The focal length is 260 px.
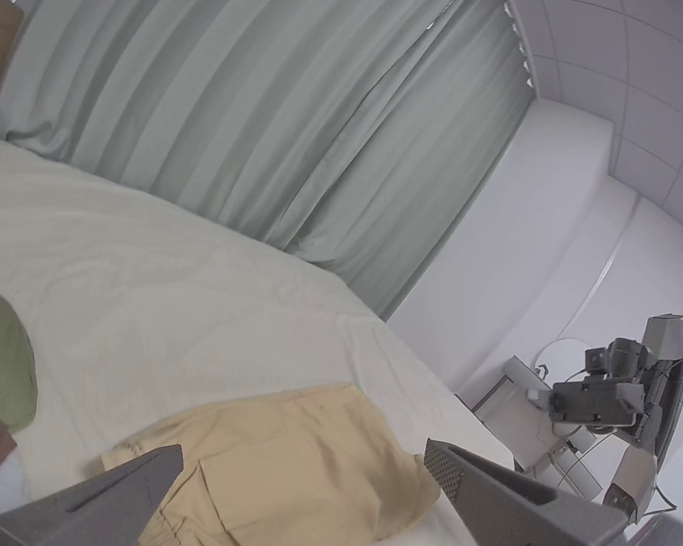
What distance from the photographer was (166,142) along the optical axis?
848 mm

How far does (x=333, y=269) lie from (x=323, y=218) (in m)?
0.378

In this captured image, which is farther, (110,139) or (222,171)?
(222,171)

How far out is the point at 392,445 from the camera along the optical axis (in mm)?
378

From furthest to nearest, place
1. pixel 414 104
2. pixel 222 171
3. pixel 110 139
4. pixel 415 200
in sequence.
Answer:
1. pixel 415 200
2. pixel 414 104
3. pixel 222 171
4. pixel 110 139

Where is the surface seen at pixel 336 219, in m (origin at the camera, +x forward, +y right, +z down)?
(1.530, -0.024, -0.309)

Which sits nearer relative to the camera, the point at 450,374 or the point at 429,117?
the point at 429,117

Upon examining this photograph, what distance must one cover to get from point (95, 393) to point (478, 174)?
250.5 cm

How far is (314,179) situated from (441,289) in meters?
1.452

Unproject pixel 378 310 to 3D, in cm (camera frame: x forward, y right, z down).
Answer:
(222.7, 32.3, 31.4)

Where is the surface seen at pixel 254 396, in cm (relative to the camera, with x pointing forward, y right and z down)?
(33.4, -12.3, 17.7)

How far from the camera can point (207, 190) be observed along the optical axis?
1055 mm

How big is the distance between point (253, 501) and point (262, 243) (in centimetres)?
124.2

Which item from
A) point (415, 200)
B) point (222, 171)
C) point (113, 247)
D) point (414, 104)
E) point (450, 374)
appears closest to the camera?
point (113, 247)

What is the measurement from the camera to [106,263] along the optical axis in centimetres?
35.8

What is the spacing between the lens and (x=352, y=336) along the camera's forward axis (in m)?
0.874

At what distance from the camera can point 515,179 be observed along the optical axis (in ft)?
6.760

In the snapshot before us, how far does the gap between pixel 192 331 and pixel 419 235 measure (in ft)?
6.150

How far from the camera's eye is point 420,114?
4.773 feet

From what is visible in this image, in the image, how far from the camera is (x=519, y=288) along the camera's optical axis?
1.969 meters

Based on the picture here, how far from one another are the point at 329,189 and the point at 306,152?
10.23 inches

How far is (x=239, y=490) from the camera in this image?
0.568 ft

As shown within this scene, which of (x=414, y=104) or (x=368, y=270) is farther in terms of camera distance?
(x=368, y=270)
